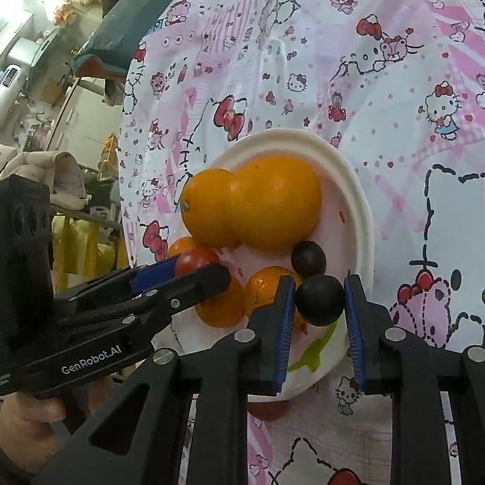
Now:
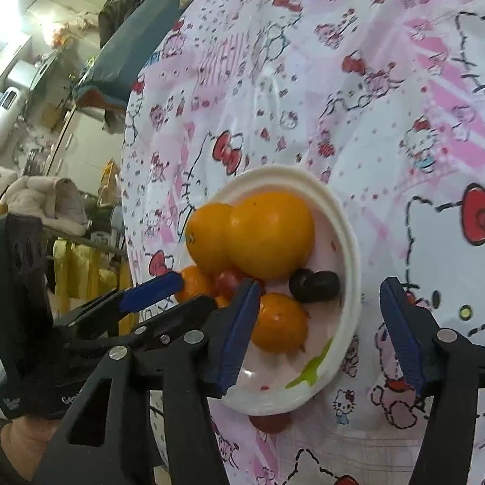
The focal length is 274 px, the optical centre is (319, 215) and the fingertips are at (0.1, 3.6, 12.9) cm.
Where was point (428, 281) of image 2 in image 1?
[448, 258]
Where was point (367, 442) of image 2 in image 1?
[371, 435]
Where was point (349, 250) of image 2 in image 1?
[361, 222]
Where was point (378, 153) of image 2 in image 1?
[394, 118]
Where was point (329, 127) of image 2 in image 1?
[341, 90]
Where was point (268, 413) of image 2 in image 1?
[266, 400]
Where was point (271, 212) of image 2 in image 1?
[275, 178]
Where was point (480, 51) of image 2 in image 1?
out of view
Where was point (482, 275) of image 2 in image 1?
out of view
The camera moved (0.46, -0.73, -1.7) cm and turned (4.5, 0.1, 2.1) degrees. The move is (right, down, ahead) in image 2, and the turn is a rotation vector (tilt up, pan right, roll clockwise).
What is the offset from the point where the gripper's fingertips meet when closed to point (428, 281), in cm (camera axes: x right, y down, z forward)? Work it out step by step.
Same point in image 1: (448, 258)
Lens distortion: too large to triangulate
Depth by eye ~ 13.6 cm
Right of the camera ~ 5.9 cm
Down from the camera ~ 3.6 cm
From the fingertips = (right, down, depth) - fingertips = (5.9, 3.6, 13.6) - (0.1, 3.6, 12.9) = (5.8, 0.0, 0.7) cm
Is that point where the fingertips would close? no
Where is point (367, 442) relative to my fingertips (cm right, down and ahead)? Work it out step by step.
Same point in image 1: (371, 435)
Lens distortion: too large to triangulate
Depth by eye ~ 12.5 cm
Right of the camera ~ 3.0 cm
Down from the camera ~ 14.3 cm
From the fingertips = (right, down, depth) - fingertips = (3.0, 14.3, 12.5) - (0.1, 3.6, 12.9) = (2.9, 10.7, -0.4) cm
Is that point where the fingertips would close? no
